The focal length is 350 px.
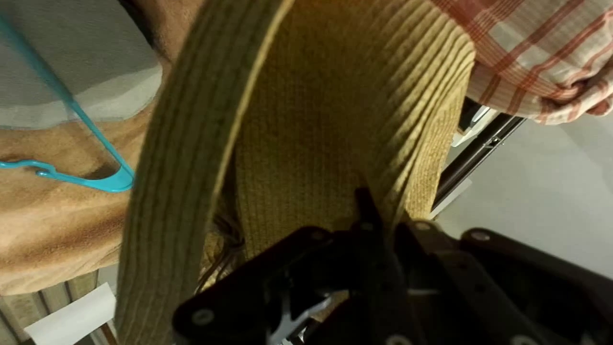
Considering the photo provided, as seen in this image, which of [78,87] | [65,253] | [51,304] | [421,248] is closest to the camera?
[421,248]

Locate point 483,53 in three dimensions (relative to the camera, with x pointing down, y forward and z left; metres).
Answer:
(-0.117, 0.339, -0.169)

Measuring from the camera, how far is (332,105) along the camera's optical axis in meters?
0.15

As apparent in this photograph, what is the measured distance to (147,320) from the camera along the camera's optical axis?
0.14 metres

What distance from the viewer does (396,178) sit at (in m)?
0.13

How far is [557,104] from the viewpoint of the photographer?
348mm

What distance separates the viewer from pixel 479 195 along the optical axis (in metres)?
2.61

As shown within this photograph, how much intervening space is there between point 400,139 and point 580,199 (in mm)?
2522

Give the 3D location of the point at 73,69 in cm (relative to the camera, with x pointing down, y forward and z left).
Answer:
(-9.9, 33.2, 22.2)

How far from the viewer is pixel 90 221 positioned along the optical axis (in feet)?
1.63

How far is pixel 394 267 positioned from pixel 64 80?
1.205ft

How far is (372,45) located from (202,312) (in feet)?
0.34

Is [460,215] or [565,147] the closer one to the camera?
[565,147]

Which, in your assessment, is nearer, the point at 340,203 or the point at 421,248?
the point at 421,248

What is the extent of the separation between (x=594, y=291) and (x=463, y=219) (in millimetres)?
2949

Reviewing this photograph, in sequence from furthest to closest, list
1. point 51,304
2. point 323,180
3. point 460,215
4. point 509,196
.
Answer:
point 460,215, point 509,196, point 51,304, point 323,180

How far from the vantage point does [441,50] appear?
126 mm

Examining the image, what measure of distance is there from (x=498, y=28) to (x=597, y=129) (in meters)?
2.07

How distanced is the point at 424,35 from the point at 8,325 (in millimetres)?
1487

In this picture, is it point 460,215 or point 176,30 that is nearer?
point 176,30

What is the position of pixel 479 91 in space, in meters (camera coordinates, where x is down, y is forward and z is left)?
(-0.087, 0.370, -0.180)

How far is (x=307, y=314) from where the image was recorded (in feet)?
0.38

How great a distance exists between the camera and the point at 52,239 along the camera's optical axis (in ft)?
1.55
